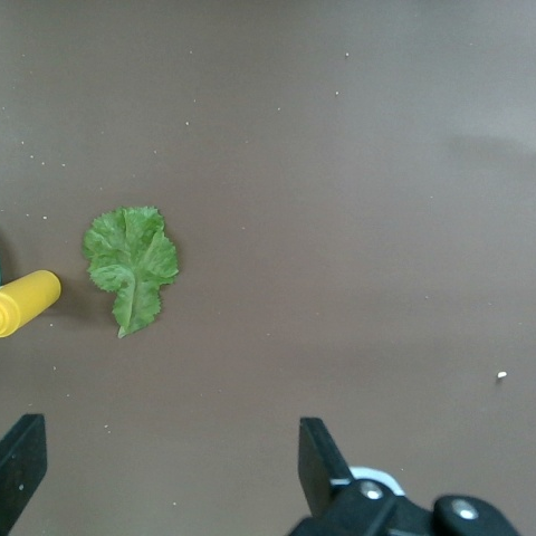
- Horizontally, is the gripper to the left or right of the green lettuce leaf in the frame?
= right
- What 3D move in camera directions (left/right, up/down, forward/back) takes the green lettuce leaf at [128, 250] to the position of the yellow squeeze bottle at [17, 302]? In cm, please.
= 9.4 to the left / 5.7 down / 11.0 back
